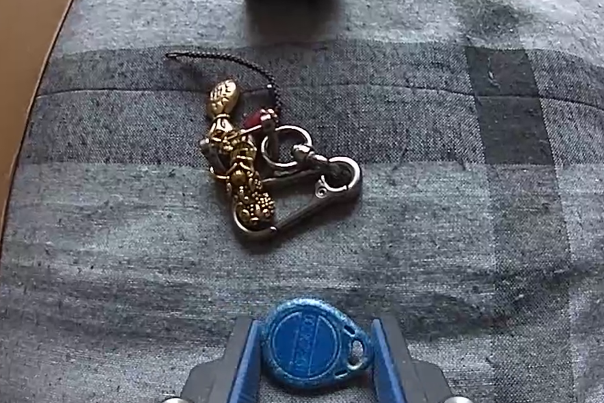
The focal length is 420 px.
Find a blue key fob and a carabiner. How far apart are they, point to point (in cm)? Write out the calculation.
Blue key fob: pixel (315, 346), depth: about 11.4 cm
Carabiner: pixel (303, 214), depth: about 13.2 cm
Difference across the image: about 3.7 cm
Depth difference = 13.2 - 11.4 = 1.8 cm
Straight-line distance = sqrt(difference across the image^2 + depth difference^2) = sqrt(3.7^2 + 1.8^2) = 4.1 cm
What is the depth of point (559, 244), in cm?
12.3
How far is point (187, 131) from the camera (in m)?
0.145
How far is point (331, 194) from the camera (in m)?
0.132
